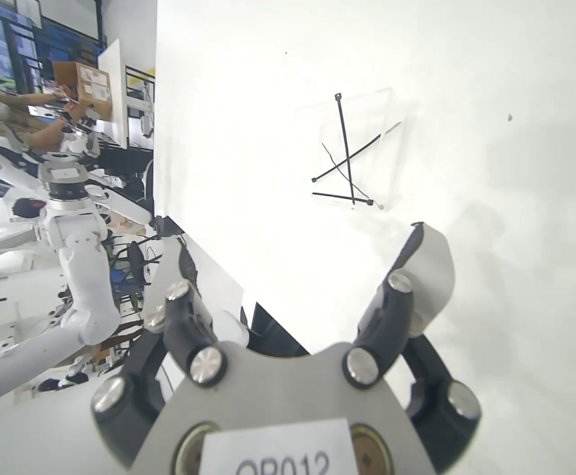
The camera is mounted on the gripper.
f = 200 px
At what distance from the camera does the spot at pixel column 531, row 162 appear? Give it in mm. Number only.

129

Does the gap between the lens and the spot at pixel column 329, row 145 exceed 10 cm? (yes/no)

Yes

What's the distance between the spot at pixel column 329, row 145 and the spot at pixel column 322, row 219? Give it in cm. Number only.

8.7

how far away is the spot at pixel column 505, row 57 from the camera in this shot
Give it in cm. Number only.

13.3

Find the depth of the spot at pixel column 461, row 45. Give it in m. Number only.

0.147

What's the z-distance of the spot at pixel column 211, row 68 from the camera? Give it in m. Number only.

0.367

